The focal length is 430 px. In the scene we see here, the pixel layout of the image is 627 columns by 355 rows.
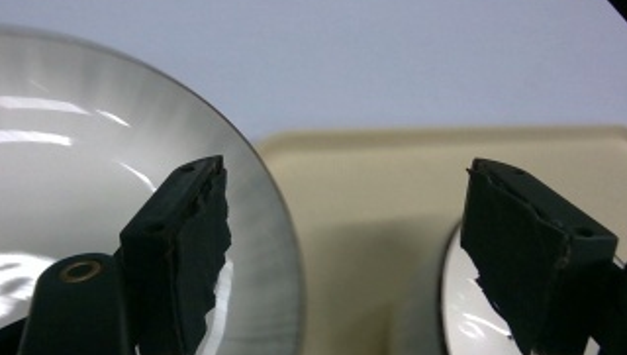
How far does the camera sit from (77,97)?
167mm

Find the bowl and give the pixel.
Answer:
(469, 330)

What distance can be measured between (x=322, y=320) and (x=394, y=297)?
3.9 cm

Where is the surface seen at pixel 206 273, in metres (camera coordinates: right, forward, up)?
(-0.022, 0.087, -0.020)

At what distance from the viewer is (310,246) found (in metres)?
0.191

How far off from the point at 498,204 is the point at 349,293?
110 millimetres

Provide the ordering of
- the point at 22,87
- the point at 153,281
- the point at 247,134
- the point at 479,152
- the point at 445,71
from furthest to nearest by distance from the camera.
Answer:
the point at 445,71, the point at 479,152, the point at 247,134, the point at 22,87, the point at 153,281

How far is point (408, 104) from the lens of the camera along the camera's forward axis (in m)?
0.281

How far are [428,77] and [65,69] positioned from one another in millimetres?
231

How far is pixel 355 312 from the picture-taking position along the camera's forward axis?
0.605ft

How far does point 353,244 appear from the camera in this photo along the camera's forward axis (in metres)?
0.201

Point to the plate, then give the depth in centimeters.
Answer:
(40, 153), 16.1 centimeters

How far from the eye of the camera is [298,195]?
0.662ft

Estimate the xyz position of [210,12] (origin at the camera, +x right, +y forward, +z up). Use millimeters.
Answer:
(-61, 249, 97)

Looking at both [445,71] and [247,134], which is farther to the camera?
[445,71]

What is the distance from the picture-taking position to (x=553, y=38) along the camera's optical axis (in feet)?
1.442

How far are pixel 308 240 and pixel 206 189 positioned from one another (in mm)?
108

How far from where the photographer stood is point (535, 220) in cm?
7.8

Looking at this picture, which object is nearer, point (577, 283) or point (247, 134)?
point (577, 283)
